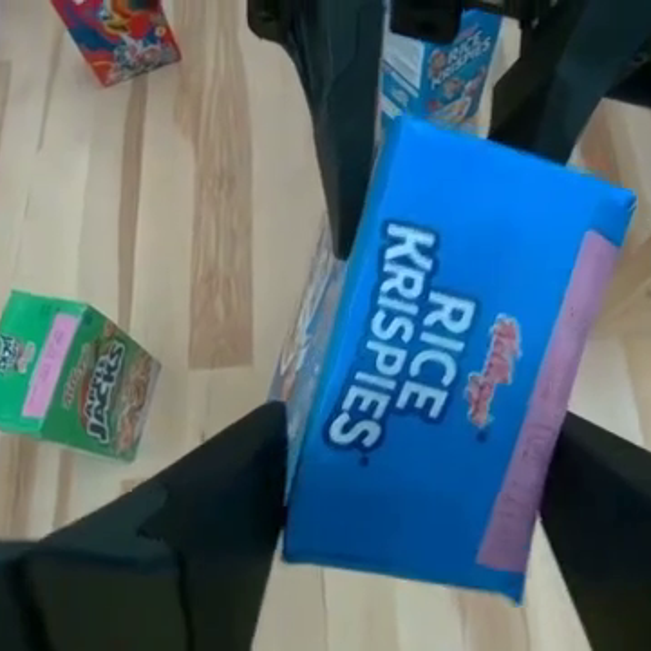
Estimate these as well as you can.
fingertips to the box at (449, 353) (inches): 1
